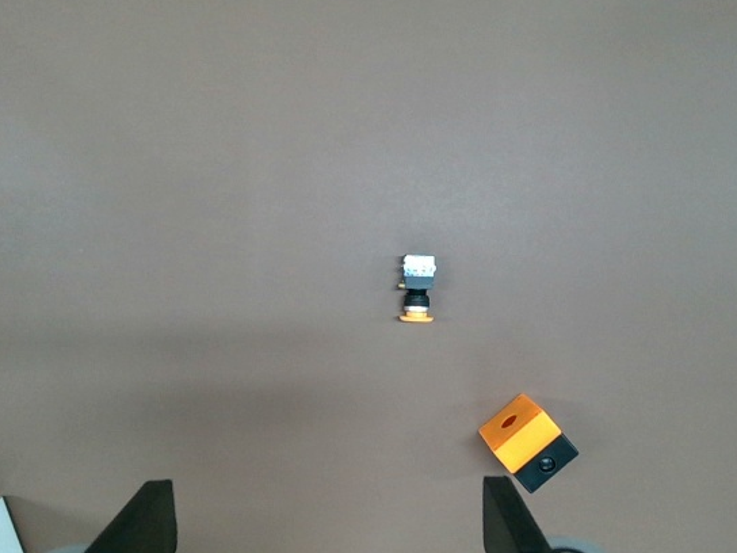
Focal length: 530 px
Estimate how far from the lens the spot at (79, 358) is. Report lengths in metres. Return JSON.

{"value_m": 0.619}

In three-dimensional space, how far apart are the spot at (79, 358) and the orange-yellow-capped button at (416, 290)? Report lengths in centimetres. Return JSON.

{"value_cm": 41.1}

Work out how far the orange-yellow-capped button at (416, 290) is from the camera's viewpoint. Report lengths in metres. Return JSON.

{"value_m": 0.605}

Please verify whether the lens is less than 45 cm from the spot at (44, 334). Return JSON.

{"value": false}

